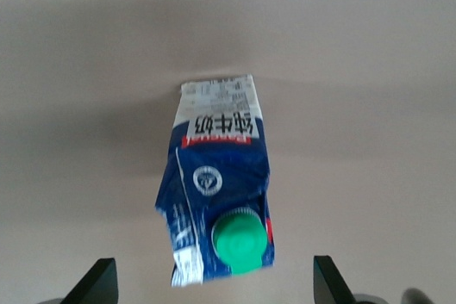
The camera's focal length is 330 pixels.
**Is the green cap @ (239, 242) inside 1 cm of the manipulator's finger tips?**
No.

